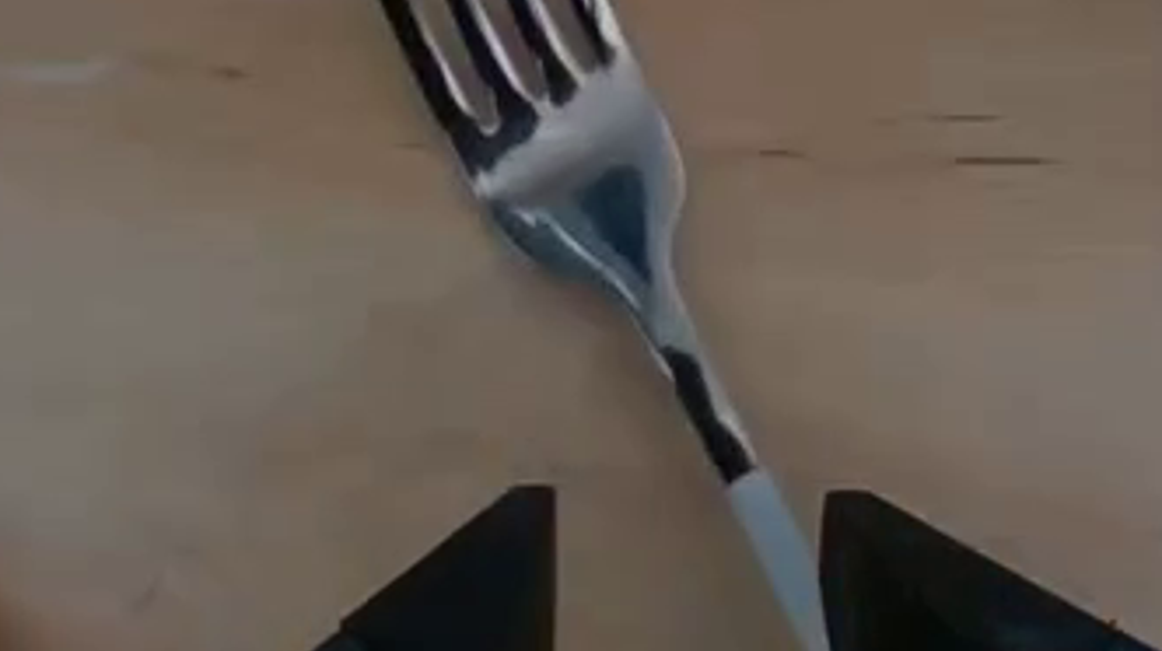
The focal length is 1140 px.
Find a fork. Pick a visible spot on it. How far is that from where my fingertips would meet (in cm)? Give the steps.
Where the fingertips would meet: pixel (705, 549), depth ≈ 11.0 cm
Fork: pixel (572, 162), depth ≈ 11.7 cm
Forward = object depth - fingertip depth = 11.7 - 11.0 = 0.7 cm
Right of the fingertips ≈ -1.3 cm
Down from the fingertips ≈ -3.8 cm
Total distance = √(forward² + right² + down²) = √(0.7² + (-1.3)² + (-3.8)²) = 4.1 cm
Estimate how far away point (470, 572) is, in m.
0.083
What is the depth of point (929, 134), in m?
0.119
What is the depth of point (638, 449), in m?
0.121
